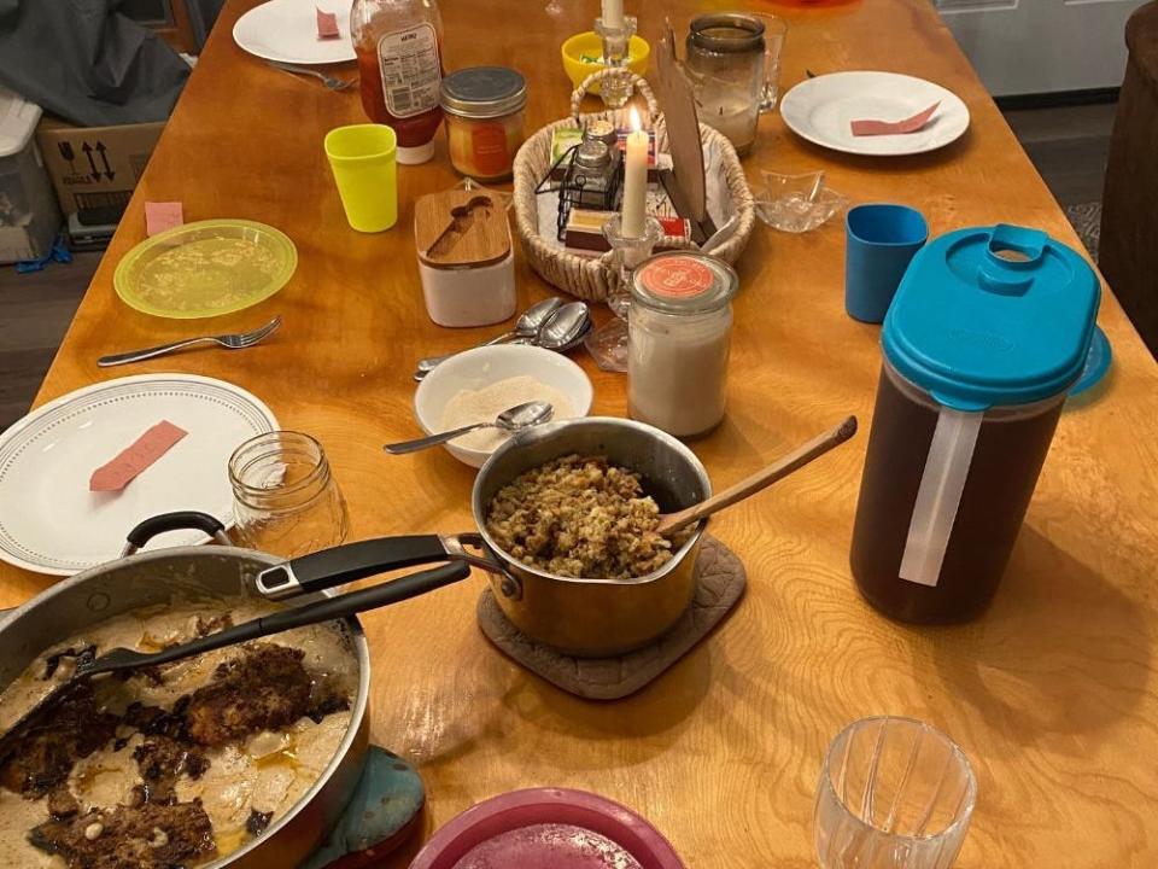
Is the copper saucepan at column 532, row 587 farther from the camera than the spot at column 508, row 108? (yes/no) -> no
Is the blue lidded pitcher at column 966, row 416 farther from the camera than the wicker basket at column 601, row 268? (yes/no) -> no
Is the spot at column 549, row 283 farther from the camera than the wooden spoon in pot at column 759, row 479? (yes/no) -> yes
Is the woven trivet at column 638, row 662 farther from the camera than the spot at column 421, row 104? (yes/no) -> no
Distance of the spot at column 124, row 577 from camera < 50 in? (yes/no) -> yes
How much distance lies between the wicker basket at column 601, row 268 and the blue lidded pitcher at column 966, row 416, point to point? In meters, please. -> ~0.514 m
